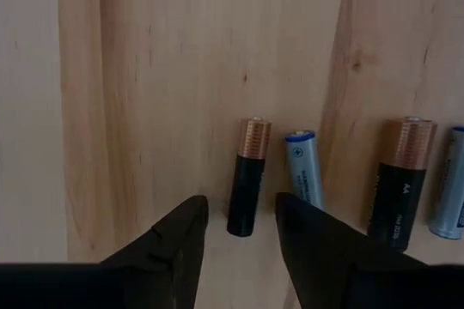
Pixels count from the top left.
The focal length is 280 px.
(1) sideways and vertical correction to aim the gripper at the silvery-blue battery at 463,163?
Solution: Right by 0.08 metres and up by 0.02 metres.
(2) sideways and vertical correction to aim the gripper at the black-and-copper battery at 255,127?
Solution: Right by 0.00 metres and up by 0.03 metres.
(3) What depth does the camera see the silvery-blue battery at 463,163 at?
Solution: 0.10 metres.
